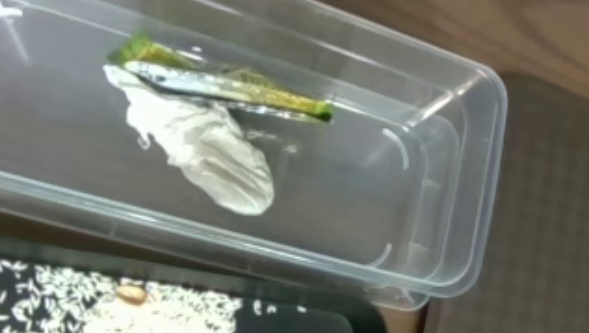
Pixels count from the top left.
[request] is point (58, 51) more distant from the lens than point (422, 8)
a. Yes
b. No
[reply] b.
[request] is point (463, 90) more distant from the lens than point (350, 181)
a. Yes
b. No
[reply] b.
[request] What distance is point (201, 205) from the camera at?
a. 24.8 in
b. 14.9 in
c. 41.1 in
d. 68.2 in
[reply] b.
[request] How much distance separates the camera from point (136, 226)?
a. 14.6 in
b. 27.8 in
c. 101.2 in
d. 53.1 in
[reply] a.
